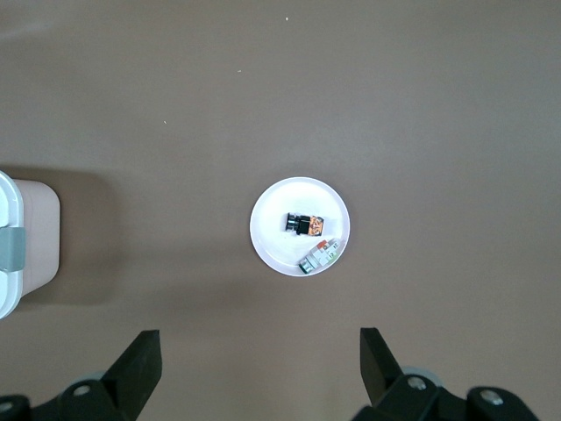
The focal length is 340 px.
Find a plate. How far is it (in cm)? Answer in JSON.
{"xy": [296, 195], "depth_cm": 64.3}
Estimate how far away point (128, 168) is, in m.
0.64
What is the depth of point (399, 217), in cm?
64.9
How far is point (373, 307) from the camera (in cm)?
66.0
